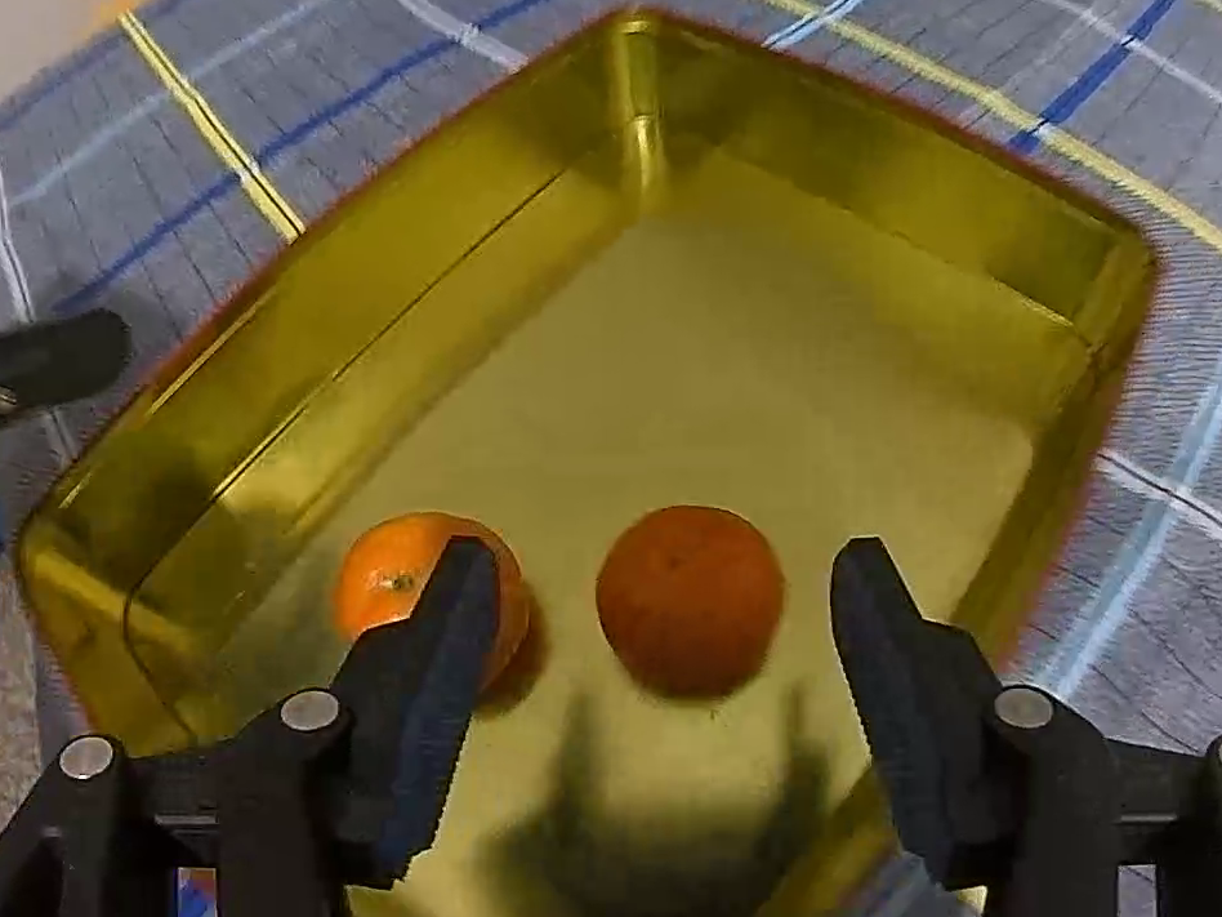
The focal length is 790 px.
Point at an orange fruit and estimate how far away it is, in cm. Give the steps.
Pixel: (692, 584)
Endpoints: (597, 601), (781, 601)
Size in the image = 781 - 597 = 184 px
Real size: about 3.7 cm
Depth = focal length * real size / size in the image = 790 * 3.7 / 184 = 15.9 cm
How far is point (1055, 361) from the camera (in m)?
0.20
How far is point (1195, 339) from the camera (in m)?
0.21
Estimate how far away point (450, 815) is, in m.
0.15
